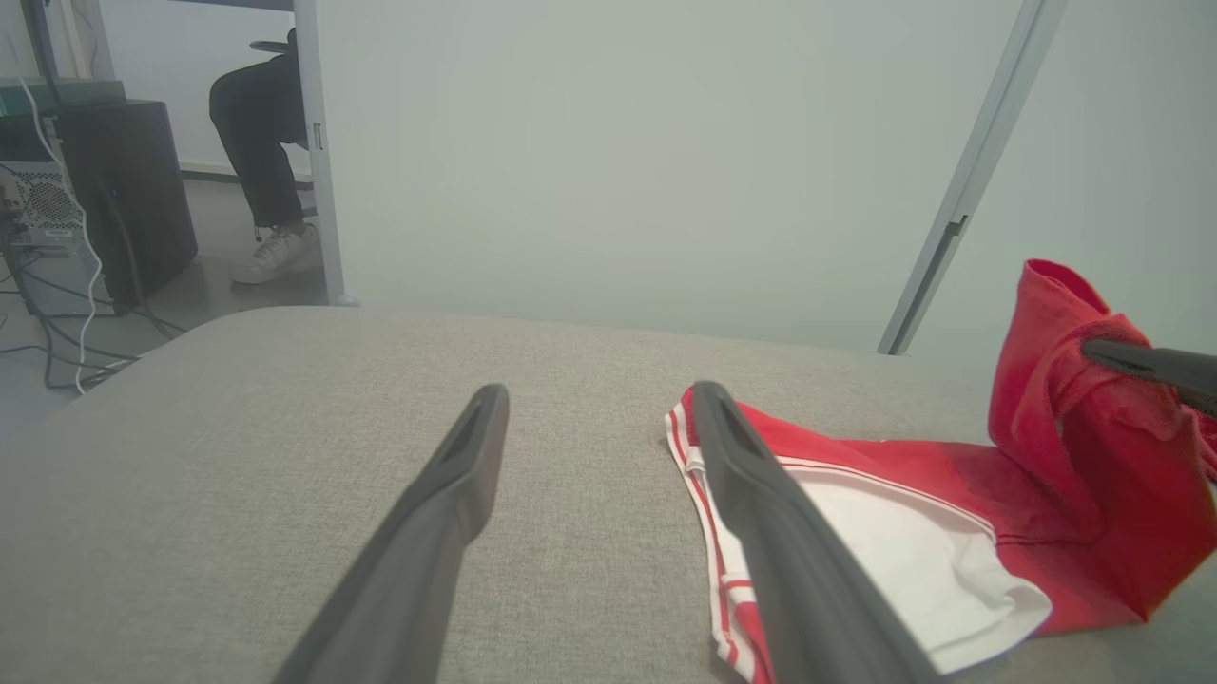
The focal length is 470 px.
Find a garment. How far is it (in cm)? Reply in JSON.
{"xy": [255, 93], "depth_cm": 126.6}
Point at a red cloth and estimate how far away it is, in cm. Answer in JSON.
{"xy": [1088, 490], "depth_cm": 27.5}
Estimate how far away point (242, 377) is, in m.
0.329
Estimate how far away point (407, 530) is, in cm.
6.5
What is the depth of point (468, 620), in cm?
19.7
